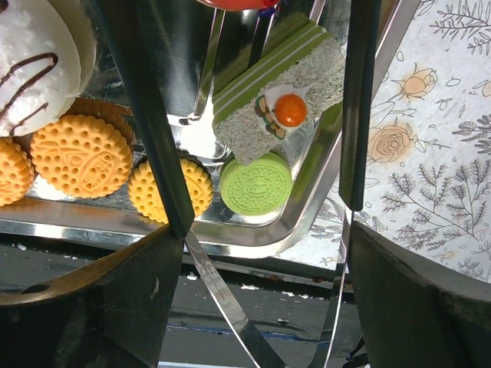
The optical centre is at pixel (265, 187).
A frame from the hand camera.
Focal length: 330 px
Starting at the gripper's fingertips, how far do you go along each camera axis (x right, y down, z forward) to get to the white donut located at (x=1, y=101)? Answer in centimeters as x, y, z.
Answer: (-10.4, -5.2, -2.0)
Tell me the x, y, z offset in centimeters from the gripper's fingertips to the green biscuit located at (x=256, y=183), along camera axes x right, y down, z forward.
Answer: (-0.5, -2.1, 4.9)
